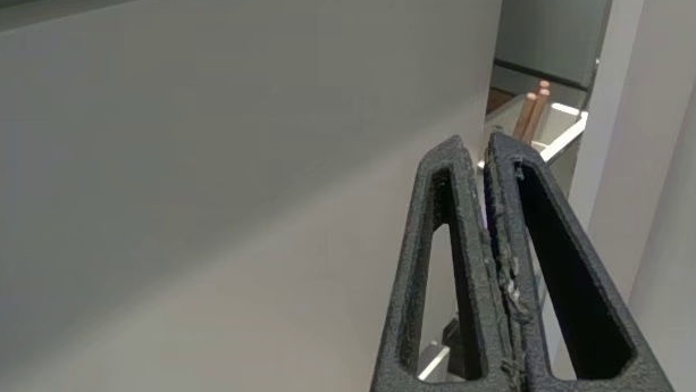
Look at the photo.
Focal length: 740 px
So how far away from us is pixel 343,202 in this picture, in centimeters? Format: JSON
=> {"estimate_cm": 39.3}
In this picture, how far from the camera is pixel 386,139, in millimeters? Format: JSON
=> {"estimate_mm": 410}
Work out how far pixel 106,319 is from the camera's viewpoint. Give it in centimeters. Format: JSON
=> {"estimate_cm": 28.0}
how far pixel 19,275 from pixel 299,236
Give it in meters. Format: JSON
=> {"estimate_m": 0.148}
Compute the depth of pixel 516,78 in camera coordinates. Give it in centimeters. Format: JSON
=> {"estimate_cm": 79.4}
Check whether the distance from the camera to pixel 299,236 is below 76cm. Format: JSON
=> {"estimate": true}
